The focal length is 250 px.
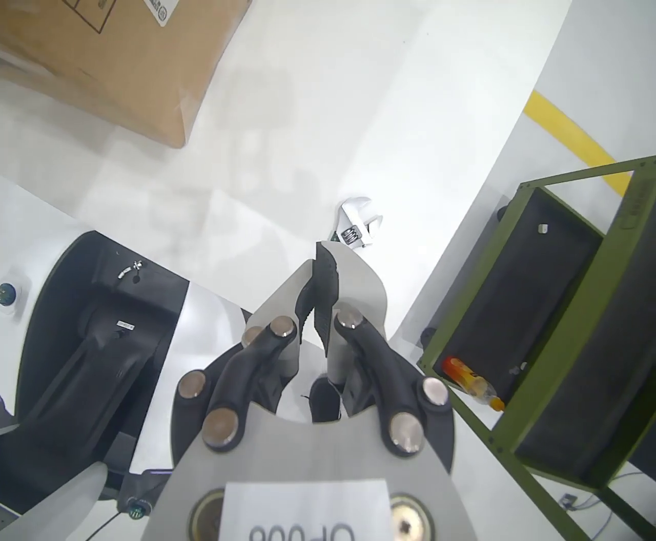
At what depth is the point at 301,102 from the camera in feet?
0.678

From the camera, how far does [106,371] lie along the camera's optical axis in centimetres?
54.3

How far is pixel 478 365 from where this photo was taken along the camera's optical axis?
31.01 inches

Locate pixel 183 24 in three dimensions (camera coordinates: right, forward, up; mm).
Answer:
(-85, 142, 151)

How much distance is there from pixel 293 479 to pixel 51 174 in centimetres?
31.0

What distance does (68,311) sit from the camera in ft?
1.787

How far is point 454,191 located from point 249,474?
0.802 feet

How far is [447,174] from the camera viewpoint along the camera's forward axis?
21.7 centimetres

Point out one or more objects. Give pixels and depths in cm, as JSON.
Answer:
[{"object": "wrench", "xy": [356, 225], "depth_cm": 21.2}]

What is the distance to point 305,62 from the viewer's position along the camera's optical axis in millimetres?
203

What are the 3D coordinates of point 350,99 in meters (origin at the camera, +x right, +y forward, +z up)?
(0.028, 0.207, 0.142)

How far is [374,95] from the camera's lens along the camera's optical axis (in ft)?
0.680

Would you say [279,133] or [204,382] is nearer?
[204,382]

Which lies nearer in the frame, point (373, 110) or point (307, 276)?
point (307, 276)

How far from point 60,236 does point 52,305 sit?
152 millimetres

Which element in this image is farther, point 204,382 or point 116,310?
point 116,310

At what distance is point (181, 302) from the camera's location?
1.982ft

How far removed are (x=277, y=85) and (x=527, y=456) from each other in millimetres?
742
